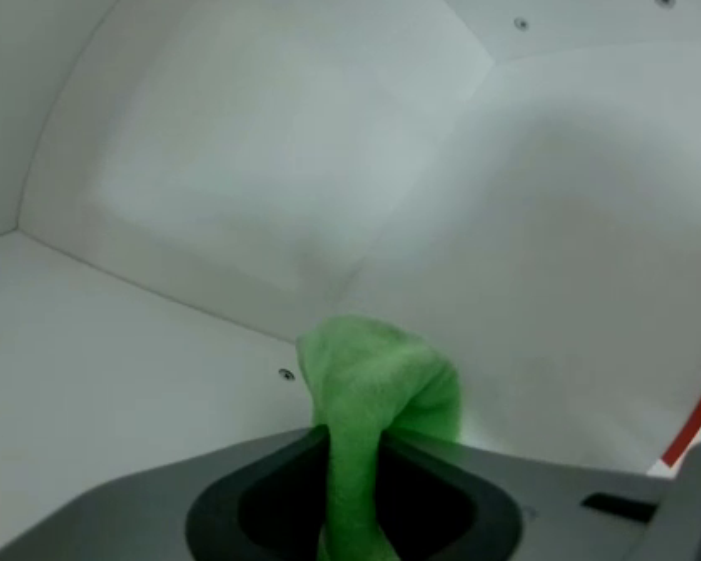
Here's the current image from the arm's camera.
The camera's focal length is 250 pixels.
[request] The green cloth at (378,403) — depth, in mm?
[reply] 97 millimeters
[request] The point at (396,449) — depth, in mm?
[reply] 76 millimeters
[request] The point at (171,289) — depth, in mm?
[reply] 193 millimeters
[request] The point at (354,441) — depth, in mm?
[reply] 89 millimeters
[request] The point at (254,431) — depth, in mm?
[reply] 124 millimeters
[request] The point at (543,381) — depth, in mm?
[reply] 104 millimeters
